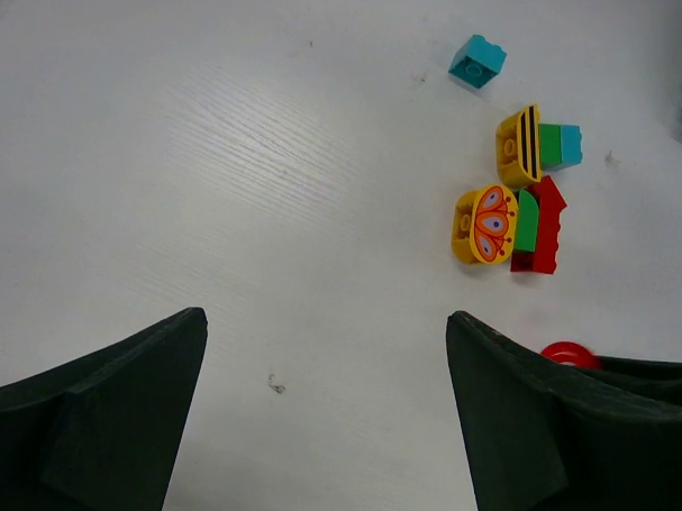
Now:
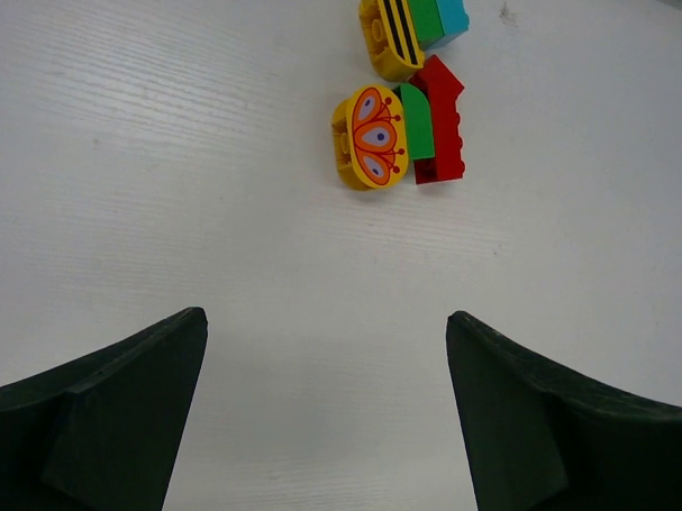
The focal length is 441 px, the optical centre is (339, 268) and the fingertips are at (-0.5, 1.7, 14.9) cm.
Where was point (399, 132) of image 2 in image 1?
[511, 225]
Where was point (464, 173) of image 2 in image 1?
[555, 271]
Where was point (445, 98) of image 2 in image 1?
[551, 209]
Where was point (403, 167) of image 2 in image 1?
[508, 252]
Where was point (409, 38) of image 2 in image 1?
[534, 158]
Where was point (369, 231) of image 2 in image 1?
[463, 298]
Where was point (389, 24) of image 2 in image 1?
[521, 144]
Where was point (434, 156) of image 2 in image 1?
[533, 251]
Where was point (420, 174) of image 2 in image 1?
[516, 264]
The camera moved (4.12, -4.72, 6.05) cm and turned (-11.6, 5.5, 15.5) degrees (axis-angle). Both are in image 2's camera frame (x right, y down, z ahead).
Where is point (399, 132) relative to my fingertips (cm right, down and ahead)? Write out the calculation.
Same point in image 1: (511, 225)
Lens distortion: small
With the camera's turn undone = (511, 225) rotated by (11.6, -5.5, -15.5) degrees = (442, 95)
Disparity in x = 442 − 399 = 43 px
Pixels from centre = 442 − 339 = 103 px
Depth = (focal length × move right − pixels from centre × move ahead) / disparity = (441 × 4.12 − 103 × 6.05) / 43 = (1816.92 − 623.15) / 43 = 1193.77 / 43 = 27.8 cm
Right of the camera = (x − centre x) × depth / focal length = (399 − 339) × 27.8 / 441 = 3.8 cm
Down from the camera = (y − centre y) × depth / focal length = (132 − 268) × 27.8 / 441 = -8.6 cm
From the fingertips = (right, down, depth) − fingertips = (3.8, -8.6, 27.8) − (-0.5, 1.7, 14.9) = (4.3, -10.3, 12.9) cm
Would the fingertips close on that exact spot? no
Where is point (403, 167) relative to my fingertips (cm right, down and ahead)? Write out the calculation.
Same point in image 1: (508, 252)
Lens distortion: small
With the camera's turn undone = (508, 252) rotated by (11.6, -5.5, -15.5) degrees = (444, 124)
Disparity in y = 124 − 167 = -43 px
Pixels from centre = 124 − 268 = -144 px
Depth = (focal length × move down − pixels from centre × move ahead) / disparity = (441 × (-4.72) − (-144) × 6.05) / (-43) = (-2081.52 − (-871.2)) / (-43) = -1210.32 / (-43) = 28.1 cm
Right of the camera = (x − centre x) × depth / focal length = (403 − 339) × 28.1 / 441 = 4.1 cm
Down from the camera = (y − centre y) × depth / focal length = (167 − 268) × 28.1 / 441 = -6.4 cm
From the fingertips = (right, down, depth) − fingertips = (4.1, -6.4, 28.1) − (-0.5, 1.7, 14.9) = (4.6, -8.1, 13.2) cm
Would the fingertips close on that exact spot? no
